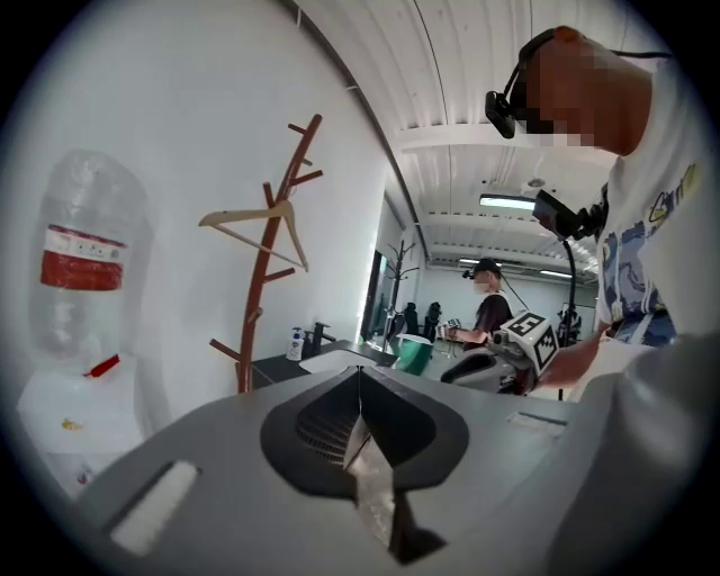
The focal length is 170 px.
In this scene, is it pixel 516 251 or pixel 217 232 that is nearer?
pixel 217 232

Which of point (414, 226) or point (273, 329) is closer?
point (273, 329)

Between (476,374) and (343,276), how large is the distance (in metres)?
1.129

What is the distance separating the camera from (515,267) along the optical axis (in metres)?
3.548

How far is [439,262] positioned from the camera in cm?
481.9

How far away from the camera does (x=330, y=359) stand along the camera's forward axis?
3.042 feet

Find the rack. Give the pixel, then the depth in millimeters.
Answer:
[258,287], 396 millimeters

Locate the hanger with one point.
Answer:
(255,224)

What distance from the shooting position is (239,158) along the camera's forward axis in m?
0.487

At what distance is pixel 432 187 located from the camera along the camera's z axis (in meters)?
2.209

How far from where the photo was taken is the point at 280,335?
0.825 meters

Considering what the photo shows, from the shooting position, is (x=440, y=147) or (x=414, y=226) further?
(x=414, y=226)

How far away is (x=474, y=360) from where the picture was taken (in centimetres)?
24.9

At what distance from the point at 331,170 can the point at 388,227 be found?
167.6 cm

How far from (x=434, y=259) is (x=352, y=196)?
438.2 cm

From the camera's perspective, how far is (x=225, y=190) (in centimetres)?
48.5

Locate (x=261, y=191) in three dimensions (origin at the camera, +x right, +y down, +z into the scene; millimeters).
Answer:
(-417, -405, 614)

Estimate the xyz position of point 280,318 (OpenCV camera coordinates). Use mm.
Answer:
(-400, 165, 814)

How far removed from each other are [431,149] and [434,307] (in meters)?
4.080
